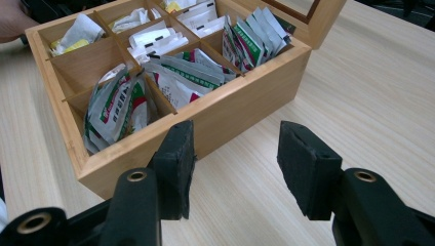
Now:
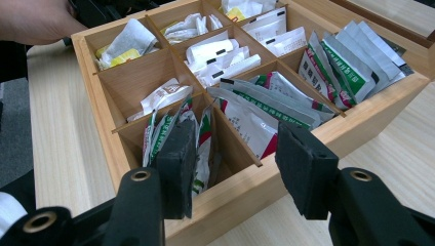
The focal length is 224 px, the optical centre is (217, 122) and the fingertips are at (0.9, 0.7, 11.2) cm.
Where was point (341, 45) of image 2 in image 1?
[248, 26]
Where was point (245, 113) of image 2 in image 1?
[172, 81]
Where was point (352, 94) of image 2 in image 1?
[252, 61]
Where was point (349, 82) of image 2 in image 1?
[252, 52]
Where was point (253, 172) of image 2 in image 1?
[170, 118]
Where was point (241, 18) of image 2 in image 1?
[178, 10]
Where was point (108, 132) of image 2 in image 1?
[58, 102]
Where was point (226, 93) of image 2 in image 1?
[156, 67]
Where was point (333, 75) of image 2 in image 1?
[238, 47]
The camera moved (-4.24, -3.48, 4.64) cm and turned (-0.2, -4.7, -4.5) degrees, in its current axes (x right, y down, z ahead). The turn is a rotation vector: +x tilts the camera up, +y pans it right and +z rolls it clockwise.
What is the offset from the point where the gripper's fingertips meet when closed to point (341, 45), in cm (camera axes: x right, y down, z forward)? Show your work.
Same point in image 1: (248, 26)
Lens distortion: small
Corrected for the turn = (248, 26) rotated by (0.2, 4.7, 4.5) degrees = (275, 27)
Parallax in x = 275 - 341 = -66 px
Pixels from centre = 275 - 217 = 58 px
Depth = (focal length * move right - pixels from centre * move ahead) / parallax = (224 * (-4.24) - 58 * 4.64) / (-66) = (-949.76 - 269.12) / (-66) = -1218.88 / (-66) = 18.5 cm
Right of the camera ≈ 10.4 cm
Down from the camera ≈ -6.5 cm
Offset = (right, down, depth) - fingertips = (10.4, -6.5, 18.5) - (0.9, 0.7, 11.2) = (9.5, -7.2, 7.3) cm
Between the fingers? no
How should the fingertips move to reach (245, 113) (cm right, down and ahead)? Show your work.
Same point in image 1: (172, 81)
Lens distortion: small
Corrected for the turn = (172, 81) rotated by (0.2, 4.7, 4.5) degrees = (194, 78)
Parallax in x = 194 - 245 = -51 px
Pixels from centre = 194 - 217 = -23 px
Depth = (focal length * move right - pixels from centre * move ahead) / parallax = (224 * (-4.24) - (-23) * 4.64) / (-51) = (-949.76 - (-106.72)) / (-51) = -843.04 / (-51) = 16.5 cm
Right of the camera = (x - centre x) * depth / focal length = (245 - 217) * 16.5 / 224 = 2.1 cm
Down from the camera = (y - centre y) * depth / focal length = (113 - 122) * 16.5 / 224 = -0.7 cm
Offset = (right, down, depth) - fingertips = (2.1, -0.7, 16.5) - (0.9, 0.7, 11.2) = (1.2, -1.4, 5.3) cm
Between the fingers? no
